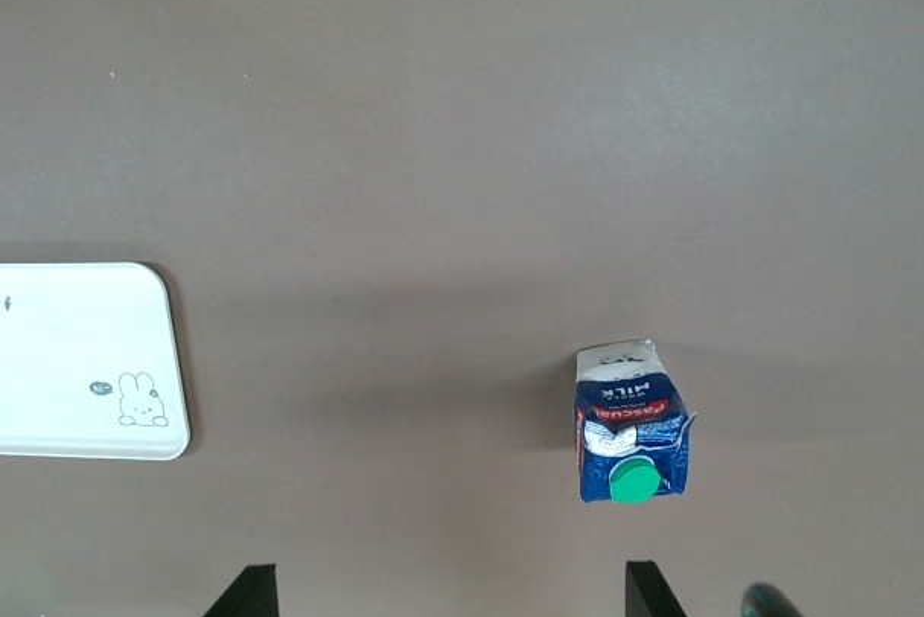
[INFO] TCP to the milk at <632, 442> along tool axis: 22 centimeters
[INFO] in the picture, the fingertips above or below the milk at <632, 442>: below
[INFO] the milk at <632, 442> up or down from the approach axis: down
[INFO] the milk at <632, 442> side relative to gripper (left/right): right
